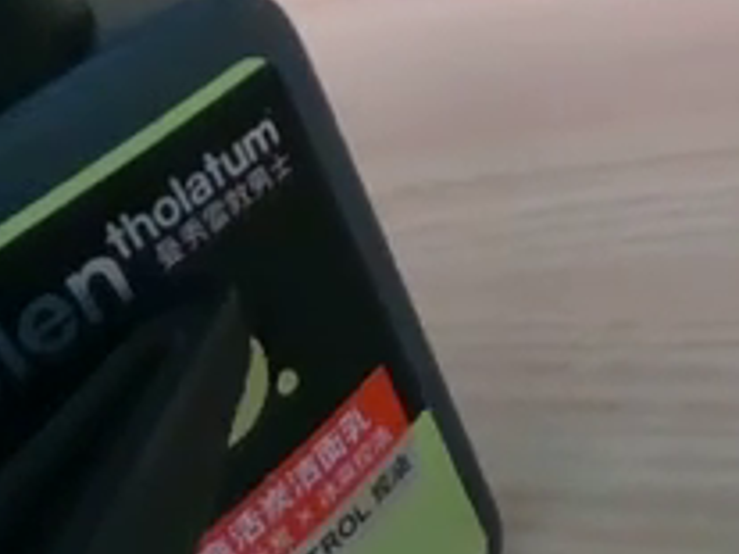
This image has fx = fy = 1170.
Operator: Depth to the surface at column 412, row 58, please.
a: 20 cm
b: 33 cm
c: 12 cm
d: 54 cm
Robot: b: 33 cm
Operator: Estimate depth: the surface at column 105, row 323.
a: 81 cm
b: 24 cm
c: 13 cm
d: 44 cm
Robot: c: 13 cm
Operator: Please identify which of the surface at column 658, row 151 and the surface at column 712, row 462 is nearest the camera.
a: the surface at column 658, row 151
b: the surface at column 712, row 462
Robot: b: the surface at column 712, row 462
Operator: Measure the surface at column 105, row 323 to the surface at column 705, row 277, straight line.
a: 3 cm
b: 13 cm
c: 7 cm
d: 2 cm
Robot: b: 13 cm
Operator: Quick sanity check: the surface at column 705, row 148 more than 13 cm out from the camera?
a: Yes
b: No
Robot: a: Yes
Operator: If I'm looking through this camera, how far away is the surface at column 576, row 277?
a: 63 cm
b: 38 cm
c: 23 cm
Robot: c: 23 cm
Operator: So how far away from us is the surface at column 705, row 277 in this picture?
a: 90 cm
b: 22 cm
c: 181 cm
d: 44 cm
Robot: b: 22 cm
